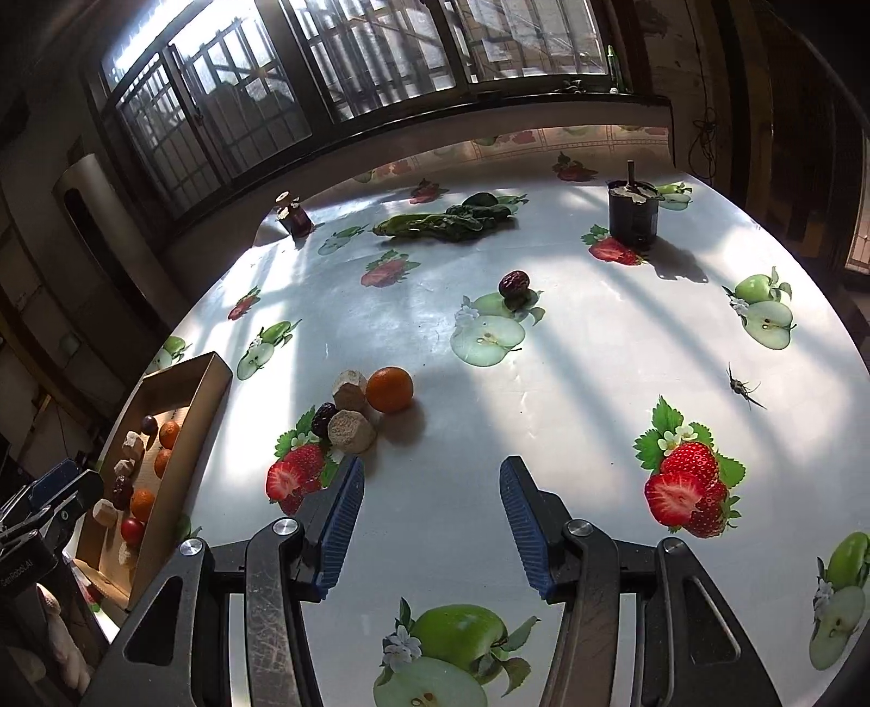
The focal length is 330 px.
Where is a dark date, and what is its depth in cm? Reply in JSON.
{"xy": [324, 419], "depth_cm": 23.5}
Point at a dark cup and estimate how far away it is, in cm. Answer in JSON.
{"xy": [633, 212], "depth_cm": 26.5}
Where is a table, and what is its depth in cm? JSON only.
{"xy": [571, 380], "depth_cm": 21.4}
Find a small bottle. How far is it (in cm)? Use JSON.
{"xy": [293, 215], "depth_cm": 60.2}
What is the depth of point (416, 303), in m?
0.322
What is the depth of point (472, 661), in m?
0.121
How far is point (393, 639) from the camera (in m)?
0.138
